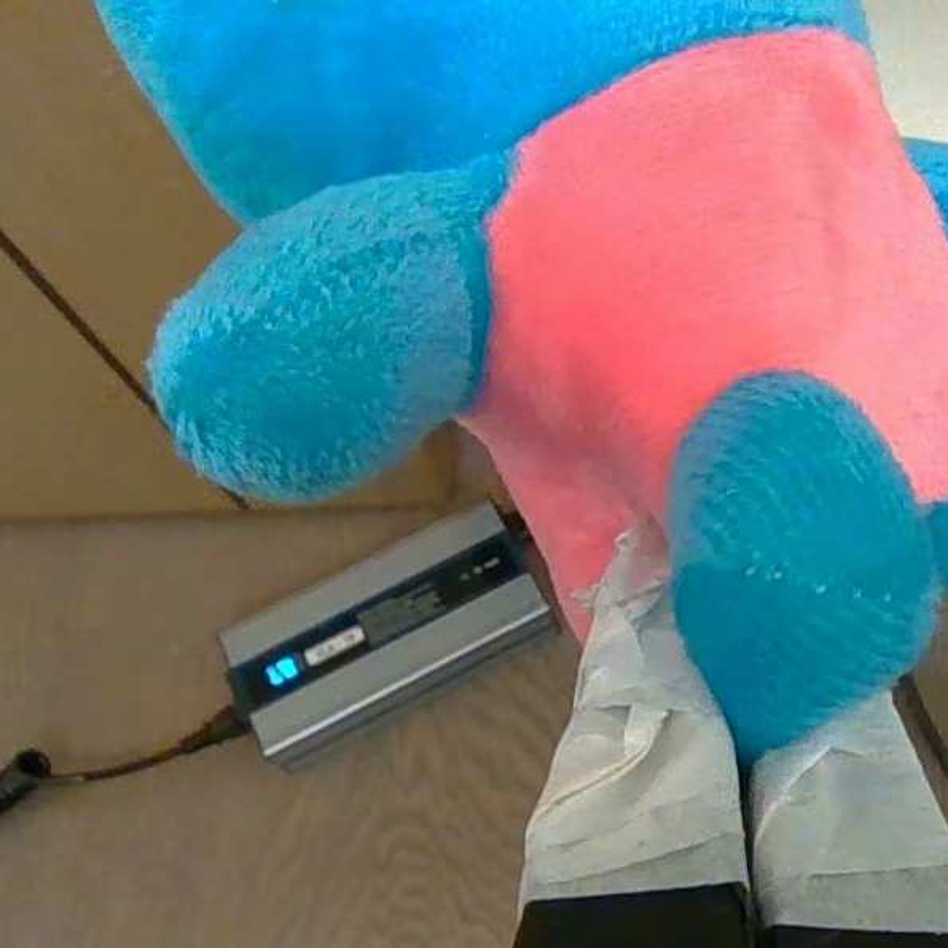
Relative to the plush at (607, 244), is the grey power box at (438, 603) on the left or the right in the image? Left
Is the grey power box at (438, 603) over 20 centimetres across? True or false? False
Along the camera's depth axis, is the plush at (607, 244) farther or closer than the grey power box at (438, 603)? Closer
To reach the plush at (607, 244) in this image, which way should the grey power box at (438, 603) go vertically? Up
